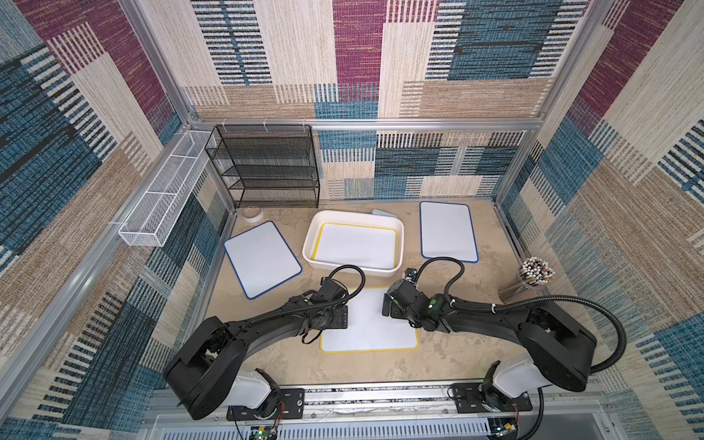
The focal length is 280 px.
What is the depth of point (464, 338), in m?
0.860
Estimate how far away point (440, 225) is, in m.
1.145
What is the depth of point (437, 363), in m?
0.820
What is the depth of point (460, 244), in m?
1.078
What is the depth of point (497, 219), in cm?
117.3
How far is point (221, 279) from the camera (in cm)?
100.3
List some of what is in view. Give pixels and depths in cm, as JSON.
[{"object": "cup of pencils", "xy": [531, 271], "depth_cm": 79.4}, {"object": "tape roll", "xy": [252, 214], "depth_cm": 118.6}]
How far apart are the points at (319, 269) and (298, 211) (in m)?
0.332
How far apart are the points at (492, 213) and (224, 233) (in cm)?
115.7
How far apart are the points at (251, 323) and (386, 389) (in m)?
0.491
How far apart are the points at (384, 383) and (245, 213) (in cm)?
85.5
